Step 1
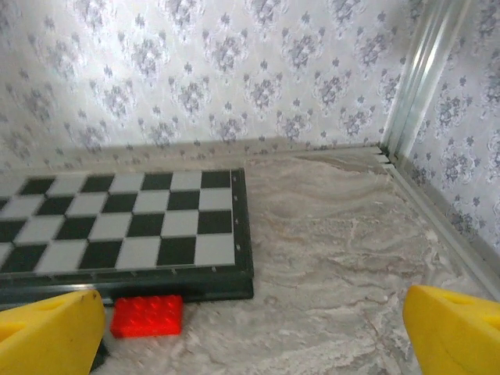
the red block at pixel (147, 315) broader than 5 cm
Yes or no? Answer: no
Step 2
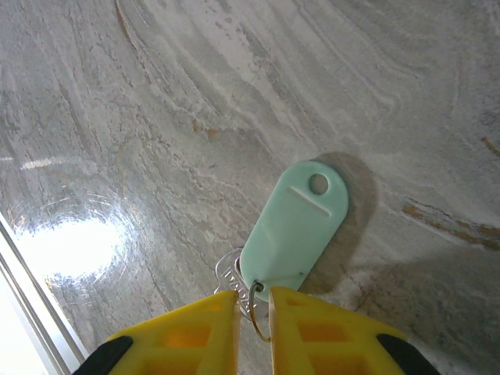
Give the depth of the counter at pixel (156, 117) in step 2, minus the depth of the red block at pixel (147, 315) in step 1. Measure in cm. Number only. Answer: -16.5
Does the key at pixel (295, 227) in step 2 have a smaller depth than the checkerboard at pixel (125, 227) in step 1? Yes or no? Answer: yes
